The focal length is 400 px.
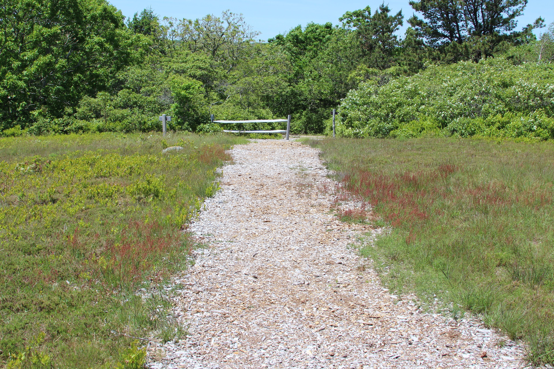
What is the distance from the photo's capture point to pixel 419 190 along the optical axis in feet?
30.4

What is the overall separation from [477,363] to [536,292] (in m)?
1.79

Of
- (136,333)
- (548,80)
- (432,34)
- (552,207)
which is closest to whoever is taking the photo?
(136,333)

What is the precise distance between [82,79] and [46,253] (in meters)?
24.6

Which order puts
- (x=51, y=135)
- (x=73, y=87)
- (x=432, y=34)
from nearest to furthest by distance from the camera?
(x=51, y=135), (x=73, y=87), (x=432, y=34)

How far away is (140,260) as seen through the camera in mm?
5738

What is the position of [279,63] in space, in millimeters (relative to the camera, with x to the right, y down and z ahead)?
(211, -10127, 33438)

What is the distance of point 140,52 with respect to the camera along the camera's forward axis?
30.3 metres

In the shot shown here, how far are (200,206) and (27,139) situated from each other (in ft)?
47.6

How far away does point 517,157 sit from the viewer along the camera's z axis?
13031 mm

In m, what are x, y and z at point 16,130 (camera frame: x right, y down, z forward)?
(-14.40, -2.97, 22.12)

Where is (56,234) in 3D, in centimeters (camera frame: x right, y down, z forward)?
(-356, 80, 646)

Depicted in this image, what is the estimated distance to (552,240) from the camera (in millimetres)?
6441

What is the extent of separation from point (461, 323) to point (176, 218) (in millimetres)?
4858

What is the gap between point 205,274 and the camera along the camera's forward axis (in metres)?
5.60

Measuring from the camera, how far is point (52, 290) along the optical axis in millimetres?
4875

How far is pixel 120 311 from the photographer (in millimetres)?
4492

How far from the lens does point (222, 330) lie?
4.31 metres

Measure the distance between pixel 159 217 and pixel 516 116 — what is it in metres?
17.2

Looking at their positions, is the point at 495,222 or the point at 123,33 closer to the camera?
the point at 495,222

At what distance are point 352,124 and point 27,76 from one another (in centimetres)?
1876

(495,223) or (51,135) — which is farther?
(51,135)

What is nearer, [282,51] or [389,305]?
[389,305]
